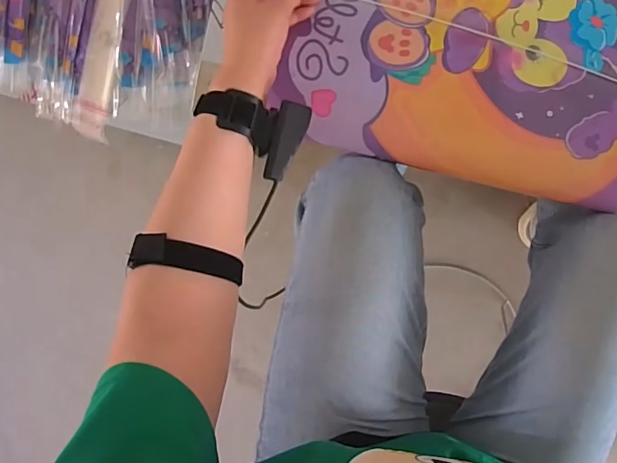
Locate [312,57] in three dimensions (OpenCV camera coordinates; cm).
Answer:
(0.1, -17.3, 48.7)

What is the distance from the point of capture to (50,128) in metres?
1.107

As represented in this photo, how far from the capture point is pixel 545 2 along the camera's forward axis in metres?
0.408

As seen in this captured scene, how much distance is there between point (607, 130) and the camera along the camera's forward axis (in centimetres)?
42.2

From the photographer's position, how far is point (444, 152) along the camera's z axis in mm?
472

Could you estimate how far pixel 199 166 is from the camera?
392 millimetres

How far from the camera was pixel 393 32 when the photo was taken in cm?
45.8

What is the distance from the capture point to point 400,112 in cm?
47.4

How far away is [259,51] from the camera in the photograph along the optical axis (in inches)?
16.17

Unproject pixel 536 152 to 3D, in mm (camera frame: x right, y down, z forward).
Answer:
(218, -74, 447)

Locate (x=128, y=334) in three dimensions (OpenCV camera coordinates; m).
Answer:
(-0.133, 0.077, 0.349)

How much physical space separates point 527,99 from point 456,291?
1.966 feet

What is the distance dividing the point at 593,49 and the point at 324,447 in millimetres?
434

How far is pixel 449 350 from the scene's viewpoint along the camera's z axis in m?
1.027
